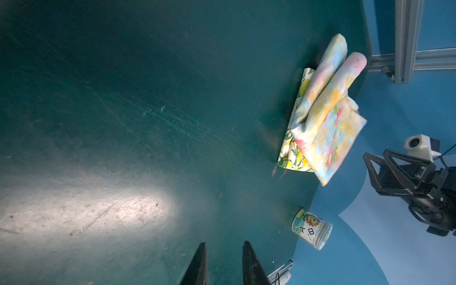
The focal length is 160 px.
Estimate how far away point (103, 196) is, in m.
0.147
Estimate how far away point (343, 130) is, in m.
0.370
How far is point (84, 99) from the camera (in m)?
0.119
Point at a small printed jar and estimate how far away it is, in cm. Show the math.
Pixel: (314, 229)
Edge pixels: (304, 239), (317, 216)
Apparent size = sqrt((317 - 304)^2 + (239 - 216)^2) = 26 px
Real size ≈ 7.6 cm
Depth = focal length * real size / apparent size = 160 * 7.6 / 26 = 46.8 cm
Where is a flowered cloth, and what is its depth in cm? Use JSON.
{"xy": [325, 113], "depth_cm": 27.3}
